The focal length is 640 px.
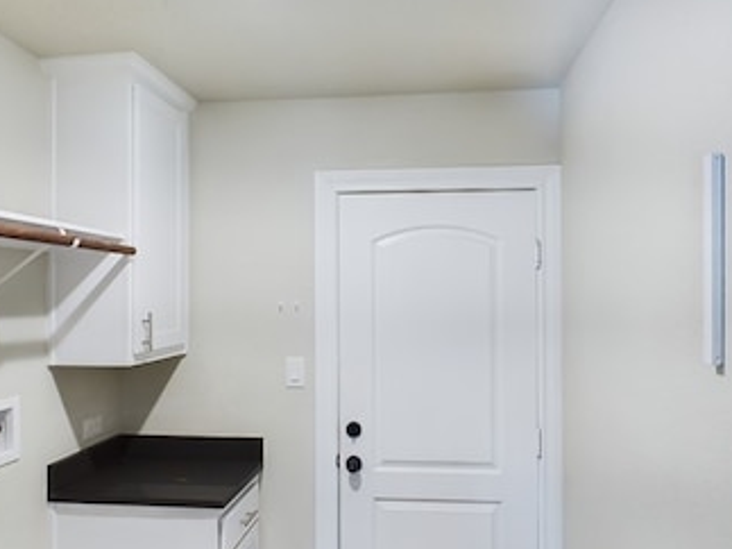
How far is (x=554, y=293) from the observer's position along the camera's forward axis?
8.13 feet

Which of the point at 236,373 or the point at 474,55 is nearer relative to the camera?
the point at 474,55

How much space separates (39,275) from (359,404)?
125 cm

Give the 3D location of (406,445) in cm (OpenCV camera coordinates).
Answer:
(16, 69, 252)

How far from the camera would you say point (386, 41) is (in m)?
2.08

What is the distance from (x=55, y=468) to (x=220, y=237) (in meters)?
1.07

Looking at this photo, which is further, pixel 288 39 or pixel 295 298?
pixel 295 298

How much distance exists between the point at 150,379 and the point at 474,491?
1399mm

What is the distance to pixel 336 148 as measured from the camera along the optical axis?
8.64 feet

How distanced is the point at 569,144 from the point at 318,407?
4.53ft

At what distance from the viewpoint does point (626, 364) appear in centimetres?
167

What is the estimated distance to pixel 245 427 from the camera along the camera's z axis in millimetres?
2598

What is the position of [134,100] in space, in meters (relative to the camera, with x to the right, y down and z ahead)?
(-0.78, -0.58, 2.23)

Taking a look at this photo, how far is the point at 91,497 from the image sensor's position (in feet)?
6.99

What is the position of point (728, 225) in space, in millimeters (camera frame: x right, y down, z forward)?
(611, -79, 1088)

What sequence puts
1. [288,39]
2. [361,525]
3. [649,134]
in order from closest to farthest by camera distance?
1. [649,134]
2. [288,39]
3. [361,525]

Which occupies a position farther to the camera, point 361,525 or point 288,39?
point 361,525

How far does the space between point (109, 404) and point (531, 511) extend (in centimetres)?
173

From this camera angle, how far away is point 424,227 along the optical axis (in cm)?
257

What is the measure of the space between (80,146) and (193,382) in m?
1.00

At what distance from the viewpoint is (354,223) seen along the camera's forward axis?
102 inches

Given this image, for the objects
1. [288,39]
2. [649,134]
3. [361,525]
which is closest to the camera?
[649,134]

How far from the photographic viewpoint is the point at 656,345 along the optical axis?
1448mm
